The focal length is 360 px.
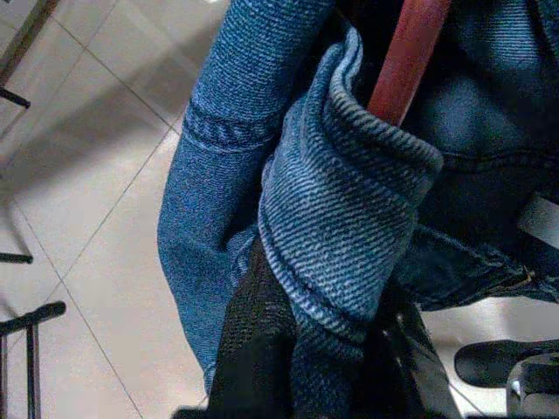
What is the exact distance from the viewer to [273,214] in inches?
2.51

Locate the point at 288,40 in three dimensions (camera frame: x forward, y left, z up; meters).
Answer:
(0.067, -0.001, 0.032)

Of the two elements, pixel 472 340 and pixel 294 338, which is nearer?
pixel 294 338

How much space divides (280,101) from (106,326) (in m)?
1.00

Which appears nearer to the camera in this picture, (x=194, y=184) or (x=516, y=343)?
(x=194, y=184)

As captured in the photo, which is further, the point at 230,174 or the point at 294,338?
the point at 230,174

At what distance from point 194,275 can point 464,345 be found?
632 mm

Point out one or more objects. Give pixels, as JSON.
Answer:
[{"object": "red hanger bar", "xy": [407, 60]}]

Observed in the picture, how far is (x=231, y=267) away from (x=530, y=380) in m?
0.38

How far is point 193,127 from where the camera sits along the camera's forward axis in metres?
0.09

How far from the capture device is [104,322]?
914 mm

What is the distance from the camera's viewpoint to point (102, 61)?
43.31 inches

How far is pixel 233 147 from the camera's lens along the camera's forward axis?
0.294 ft

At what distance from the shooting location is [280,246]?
0.202 feet

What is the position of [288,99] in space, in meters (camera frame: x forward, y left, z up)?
(0.079, -0.002, 0.025)

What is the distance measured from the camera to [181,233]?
11.1cm

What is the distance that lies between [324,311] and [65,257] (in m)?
1.14

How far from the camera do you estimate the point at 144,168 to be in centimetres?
96.1
